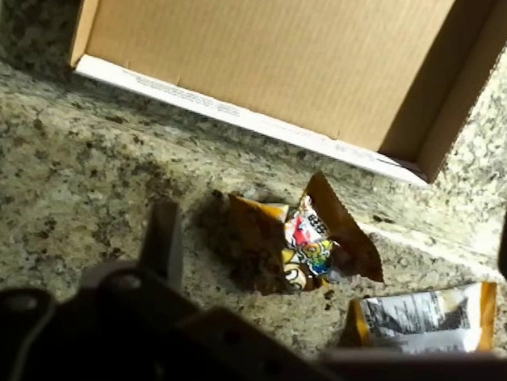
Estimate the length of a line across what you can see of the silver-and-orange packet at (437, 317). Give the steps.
Actual size ≈ 11.6 cm
Endpoints: (347, 320), (495, 316)
Size in pixels = √((495 − 347)² + (320 − 316)²) = 148 px
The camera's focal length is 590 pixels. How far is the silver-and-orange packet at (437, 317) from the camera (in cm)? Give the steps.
Distance from the camera = focal length × actual size / size in pixels = 590 × 11.6 / 148 = 46.2 cm
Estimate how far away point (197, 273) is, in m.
0.448
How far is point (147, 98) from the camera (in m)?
0.512
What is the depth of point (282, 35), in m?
0.496
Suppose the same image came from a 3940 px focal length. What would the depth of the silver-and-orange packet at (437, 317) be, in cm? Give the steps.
Distance from the camera = focal length × actual size / size in pixels = 3940 × 11.6 / 148 = 308.8 cm
